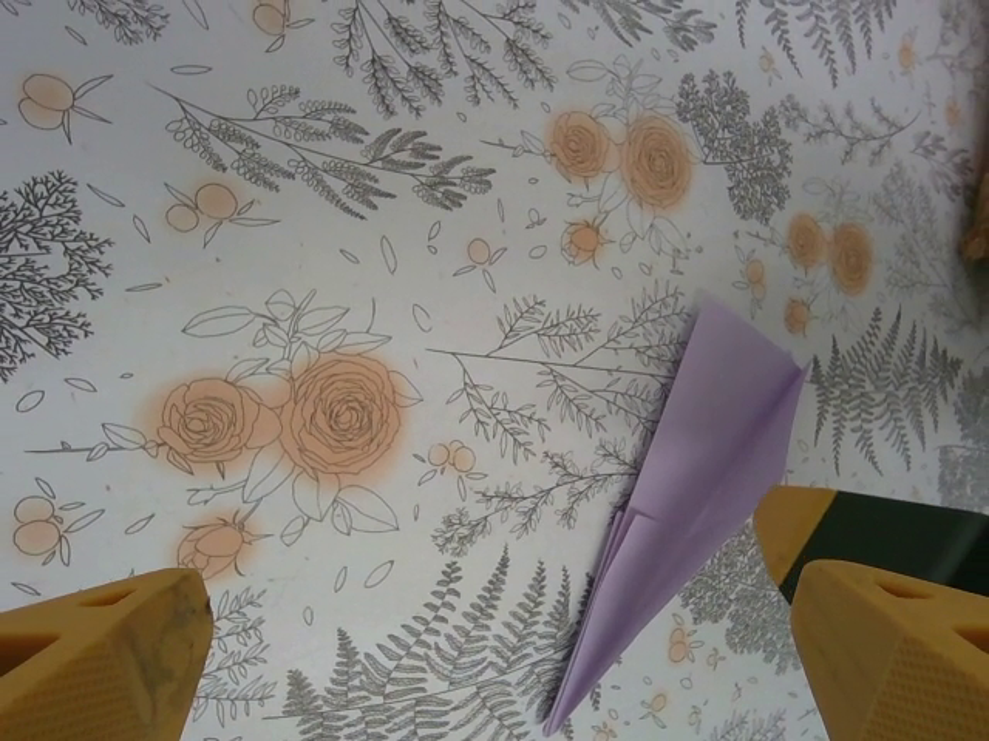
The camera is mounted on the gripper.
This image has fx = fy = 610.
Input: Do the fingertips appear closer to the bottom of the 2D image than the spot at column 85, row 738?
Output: no
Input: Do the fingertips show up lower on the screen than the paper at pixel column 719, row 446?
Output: yes
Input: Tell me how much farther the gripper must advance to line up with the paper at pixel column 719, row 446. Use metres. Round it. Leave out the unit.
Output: 0.18
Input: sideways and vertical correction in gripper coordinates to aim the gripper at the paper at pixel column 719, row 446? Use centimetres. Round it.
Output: right 11 and down 9
